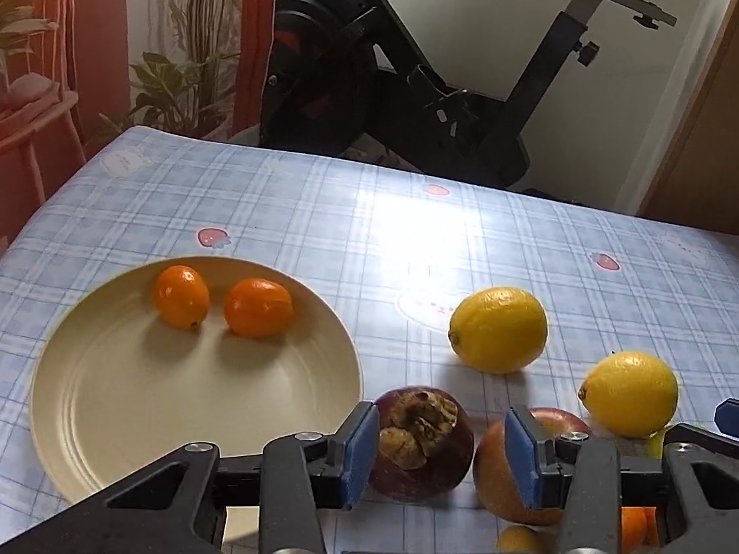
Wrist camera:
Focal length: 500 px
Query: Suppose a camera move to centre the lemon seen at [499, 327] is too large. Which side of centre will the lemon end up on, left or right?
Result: Left
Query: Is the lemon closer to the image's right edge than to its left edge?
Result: Yes
